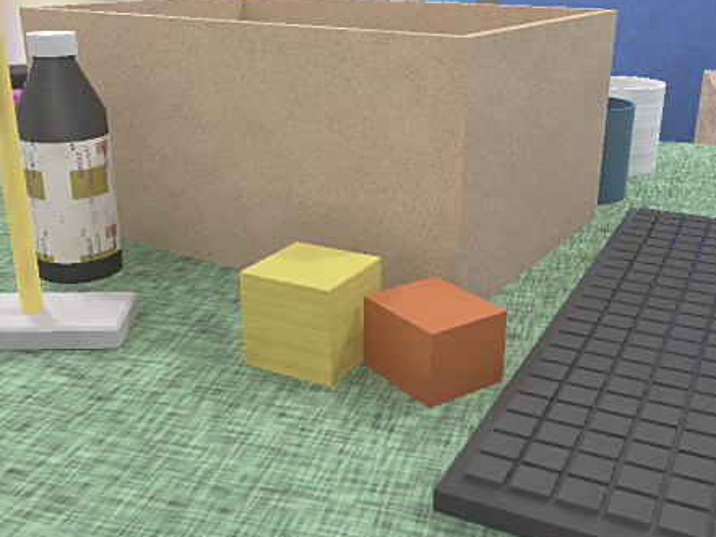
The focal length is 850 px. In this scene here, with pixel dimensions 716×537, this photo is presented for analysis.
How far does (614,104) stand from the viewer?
0.785 metres

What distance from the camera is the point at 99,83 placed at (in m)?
0.626

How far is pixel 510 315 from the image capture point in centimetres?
52.9

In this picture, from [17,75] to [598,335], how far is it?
0.615 m

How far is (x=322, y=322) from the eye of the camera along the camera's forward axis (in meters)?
0.431

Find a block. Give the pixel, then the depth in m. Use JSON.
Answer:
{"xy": [307, 312], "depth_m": 0.434}

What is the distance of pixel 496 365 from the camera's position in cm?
44.2

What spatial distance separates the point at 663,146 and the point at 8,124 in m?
0.748

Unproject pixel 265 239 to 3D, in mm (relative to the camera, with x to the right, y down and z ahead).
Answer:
(-63, -20, 582)

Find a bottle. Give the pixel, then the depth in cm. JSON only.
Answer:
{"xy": [67, 166], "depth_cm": 55.1}

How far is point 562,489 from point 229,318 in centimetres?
25.7

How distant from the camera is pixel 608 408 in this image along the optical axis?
15.33 inches

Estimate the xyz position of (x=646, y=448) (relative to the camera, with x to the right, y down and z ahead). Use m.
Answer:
(0.123, 0.077, 0.358)

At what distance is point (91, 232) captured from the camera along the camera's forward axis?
0.572 m

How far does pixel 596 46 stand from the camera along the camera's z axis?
2.078 feet
